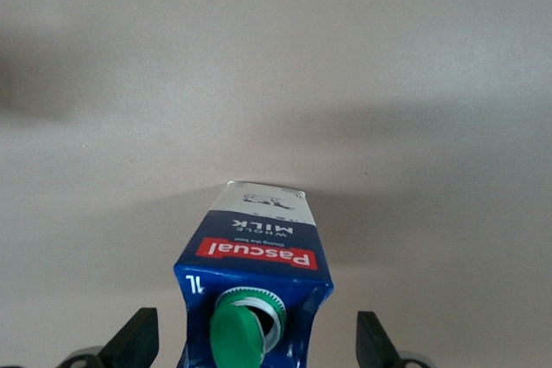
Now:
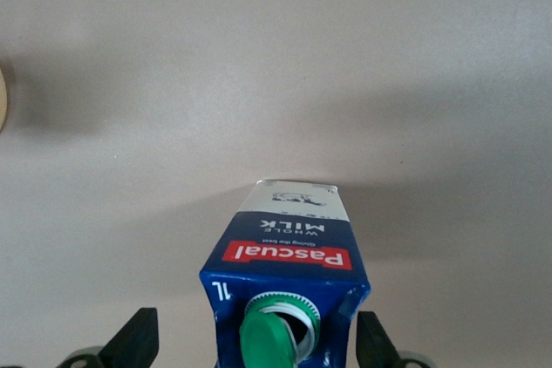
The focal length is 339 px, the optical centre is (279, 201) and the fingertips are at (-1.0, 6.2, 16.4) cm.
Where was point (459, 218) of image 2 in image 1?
[414, 229]
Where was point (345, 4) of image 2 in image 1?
[324, 21]
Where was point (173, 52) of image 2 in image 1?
[153, 47]
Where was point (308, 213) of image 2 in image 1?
[277, 215]
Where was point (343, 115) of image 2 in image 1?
[314, 125]
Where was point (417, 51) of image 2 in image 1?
[386, 71]
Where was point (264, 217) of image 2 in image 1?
[236, 217]
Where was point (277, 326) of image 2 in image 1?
[248, 318]
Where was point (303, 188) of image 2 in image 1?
[272, 192]
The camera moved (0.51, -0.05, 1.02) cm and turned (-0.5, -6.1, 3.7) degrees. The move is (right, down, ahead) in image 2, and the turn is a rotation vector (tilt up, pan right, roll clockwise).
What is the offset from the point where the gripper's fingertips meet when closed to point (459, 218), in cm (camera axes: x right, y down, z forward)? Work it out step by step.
Same point in image 1: (414, 229)
Lens distortion: small
Corrected for the turn = (414, 229) rotated by (0.5, 6.1, -3.7) degrees = (459, 217)
Shift in y = 217 − 218 = -1 px, too small to triangulate
Depth ≈ 31.7 cm
Right of the camera ≈ 17.0 cm
Down from the camera ≈ 1.6 cm
From the fingertips = (right, down, depth) − fingertips = (17.0, 1.6, 31.7) − (-1.0, 6.2, 16.4) = (18.0, -4.6, 15.3) cm
Between the fingers? no
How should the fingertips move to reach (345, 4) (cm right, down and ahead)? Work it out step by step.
Same point in image 1: (324, 21)
Lens distortion: small
Corrected for the turn = (324, 21) rotated by (0.5, 6.1, -3.7) degrees = (349, 10)
Shift in y = 10 − 4 = 6 px, too small to triangulate
Depth ≈ 27.6 cm
Right of the camera ≈ 5.5 cm
Down from the camera ≈ -16.2 cm
From the fingertips = (right, down, depth) − fingertips = (5.5, -16.2, 27.6) − (-1.0, 6.2, 16.4) = (6.5, -22.4, 11.2) cm
Between the fingers? no
